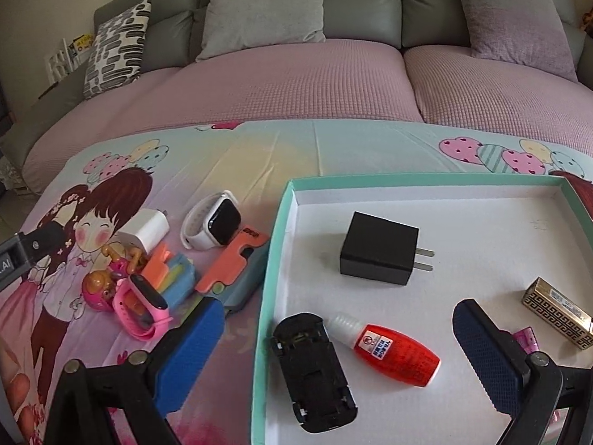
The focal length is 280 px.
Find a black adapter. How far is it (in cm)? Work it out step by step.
Location: (379, 249)
Edge pixels: (382, 281), (394, 222)
Span in pixels = sqrt((394 - 382)^2 + (281 - 222)^2) = 60 px
Physical span ≈ 4.4 cm
Distance = focal length * physical span / span in pixels = 280 * 4.4 / 60 = 20.5 cm
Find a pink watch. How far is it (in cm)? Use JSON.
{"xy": [136, 283], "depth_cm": 17.3}
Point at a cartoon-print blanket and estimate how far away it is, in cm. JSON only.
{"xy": [146, 174], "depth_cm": 31.1}
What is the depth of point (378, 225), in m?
0.200
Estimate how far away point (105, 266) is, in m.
0.226
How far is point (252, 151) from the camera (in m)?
0.322
